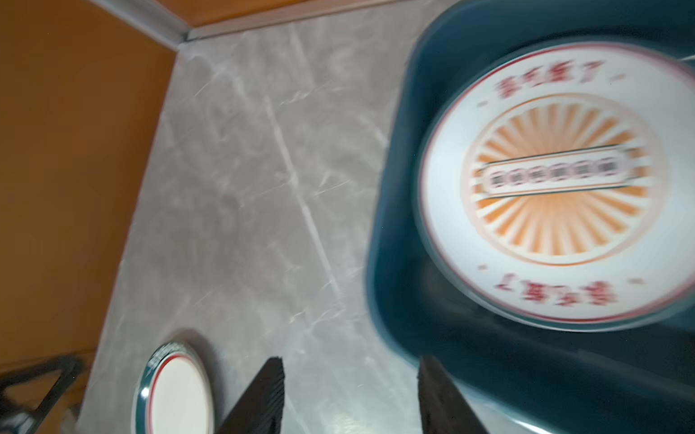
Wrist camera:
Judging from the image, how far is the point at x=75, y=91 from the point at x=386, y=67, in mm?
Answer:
Approximately 538 mm.
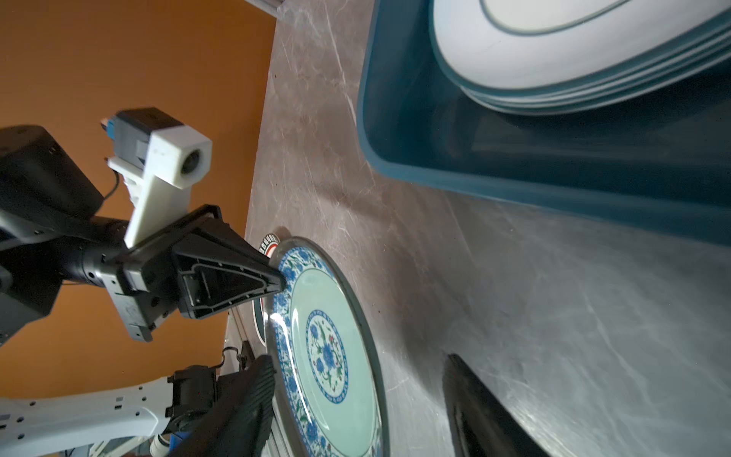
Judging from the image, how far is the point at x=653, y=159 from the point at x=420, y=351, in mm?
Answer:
Approximately 173 mm.
